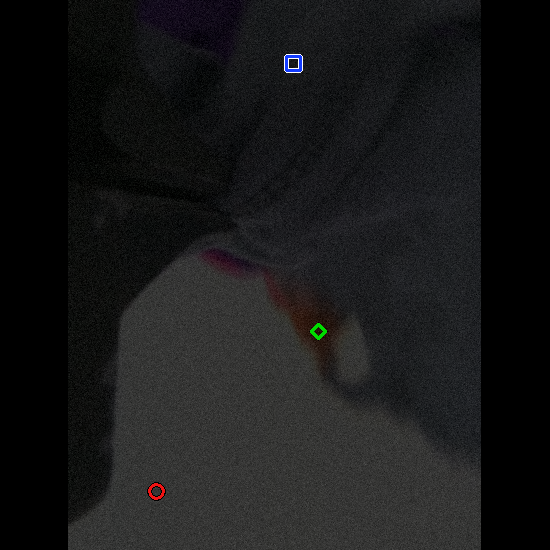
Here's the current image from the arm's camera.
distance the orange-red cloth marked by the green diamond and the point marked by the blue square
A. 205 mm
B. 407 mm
A
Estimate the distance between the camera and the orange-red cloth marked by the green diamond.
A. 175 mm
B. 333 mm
B
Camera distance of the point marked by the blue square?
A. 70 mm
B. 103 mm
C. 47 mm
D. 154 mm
D
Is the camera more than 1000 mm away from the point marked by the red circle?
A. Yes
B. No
B
